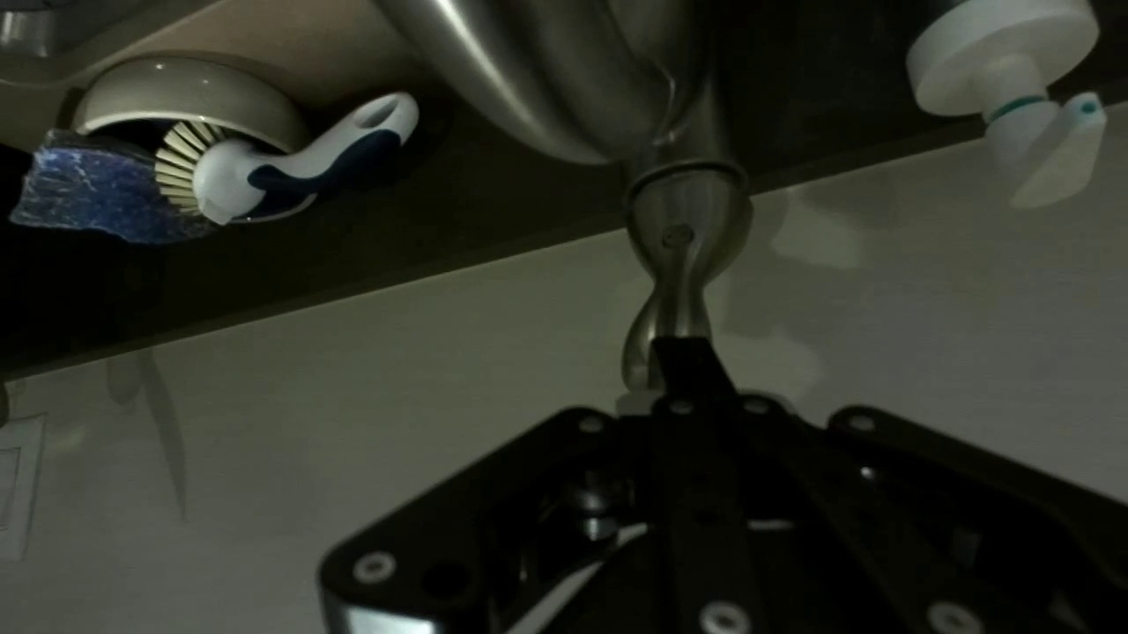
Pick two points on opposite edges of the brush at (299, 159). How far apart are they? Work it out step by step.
Physical span ≈ 14.2 cm
Edge pixels: (156, 180), (400, 146)
Span in the image = √((400 − 156)² + (180 − 146)²) = 246 px
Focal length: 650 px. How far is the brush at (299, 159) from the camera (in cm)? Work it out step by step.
Distance from the camera = focal length × physical span / span in the image = 650 × 14.2 / 246 = 37.5 cm
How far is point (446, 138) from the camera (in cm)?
41.3
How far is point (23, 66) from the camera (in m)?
0.37
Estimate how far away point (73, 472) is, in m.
0.53
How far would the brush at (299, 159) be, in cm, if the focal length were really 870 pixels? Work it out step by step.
Distance from the camera = focal length × physical span / span in the image = 870 × 14.2 / 246 = 50.2 cm
